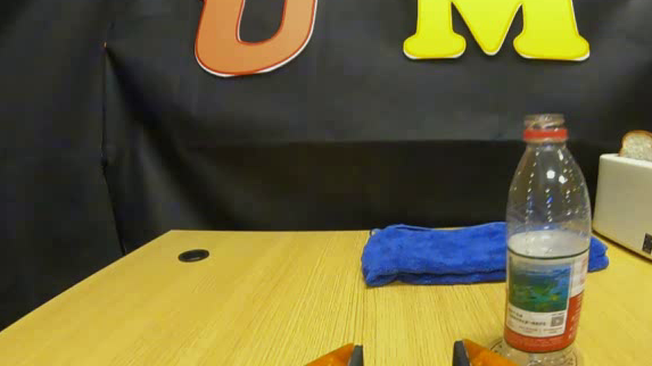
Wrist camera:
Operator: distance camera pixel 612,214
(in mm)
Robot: around 409 mm
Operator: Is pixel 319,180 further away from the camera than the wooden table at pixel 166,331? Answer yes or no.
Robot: yes
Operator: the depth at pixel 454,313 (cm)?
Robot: around 31.8 cm
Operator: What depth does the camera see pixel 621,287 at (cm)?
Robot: around 28.6 cm
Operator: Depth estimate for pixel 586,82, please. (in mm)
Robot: around 465 mm
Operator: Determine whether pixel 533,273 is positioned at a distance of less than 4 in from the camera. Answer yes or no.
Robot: no
